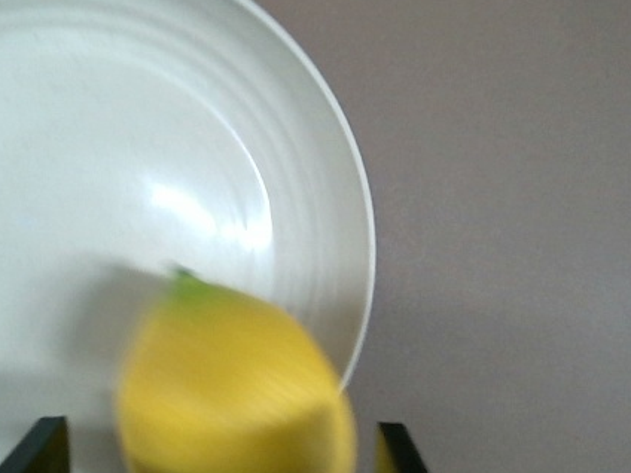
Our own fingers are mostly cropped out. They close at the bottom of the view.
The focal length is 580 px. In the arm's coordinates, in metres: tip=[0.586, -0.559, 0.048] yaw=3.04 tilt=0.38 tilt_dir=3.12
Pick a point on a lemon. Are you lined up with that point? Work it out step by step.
Lemon: pixel (232, 408)
Spot straight below the gripper: (222, 454)
Gap right in the picture ≈ -0.005 m
Gap up in the picture ≈ 0.023 m
Picture right, in the arm's axes = (cos(yaw), sin(yaw)) = (cos(3.04), sin(3.04)) = (-0.995, 0.101)
Picture up, in the arm's axes = (-sin(yaw), cos(yaw)) = (-0.101, -0.995)
Move = gap right * picture right + gap up * picture up = -0.005 * (-0.995, 0.101) + 0.023 * (-0.101, -0.995) = (0.003, -0.023) m
Target = tip + move = (0.586, -0.559) + (0.003, -0.023) = (0.589, -0.582) m
Distance to move = sqrt(0.003^2 + (-0.023)^2) = 0.023 m
Lined up (within 0.02 m)? 0.023 >= 0.02, so no
